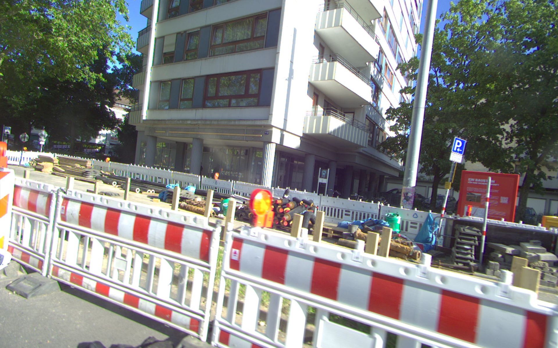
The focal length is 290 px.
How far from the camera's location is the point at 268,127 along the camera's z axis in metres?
13.8

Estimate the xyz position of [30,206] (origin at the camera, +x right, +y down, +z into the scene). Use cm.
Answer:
(-301, 29, 345)

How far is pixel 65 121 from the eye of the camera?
118 feet

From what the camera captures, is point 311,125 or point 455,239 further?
point 311,125

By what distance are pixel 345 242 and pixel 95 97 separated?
3496 cm

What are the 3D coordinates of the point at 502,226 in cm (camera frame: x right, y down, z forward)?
(618, 119, 798)

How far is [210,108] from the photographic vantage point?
15795 mm

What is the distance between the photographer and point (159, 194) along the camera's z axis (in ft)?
48.1

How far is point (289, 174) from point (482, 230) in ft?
42.3

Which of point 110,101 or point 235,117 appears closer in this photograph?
point 235,117

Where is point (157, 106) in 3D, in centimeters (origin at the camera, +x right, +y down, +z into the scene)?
(-785, -464, 1837)

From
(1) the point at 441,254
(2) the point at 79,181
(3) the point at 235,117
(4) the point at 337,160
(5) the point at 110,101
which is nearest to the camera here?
(1) the point at 441,254

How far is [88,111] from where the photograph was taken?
33.5 metres

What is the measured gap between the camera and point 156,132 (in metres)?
18.2

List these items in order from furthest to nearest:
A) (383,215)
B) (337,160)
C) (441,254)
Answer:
(337,160) > (383,215) > (441,254)

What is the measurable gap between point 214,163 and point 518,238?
16.2 m

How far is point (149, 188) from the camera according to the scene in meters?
14.6

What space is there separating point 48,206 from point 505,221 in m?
11.2

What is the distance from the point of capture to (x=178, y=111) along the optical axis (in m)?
17.1

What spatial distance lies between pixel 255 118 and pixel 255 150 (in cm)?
385

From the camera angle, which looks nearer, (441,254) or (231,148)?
(441,254)

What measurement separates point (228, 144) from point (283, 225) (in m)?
10.3

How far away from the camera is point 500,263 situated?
6557 millimetres
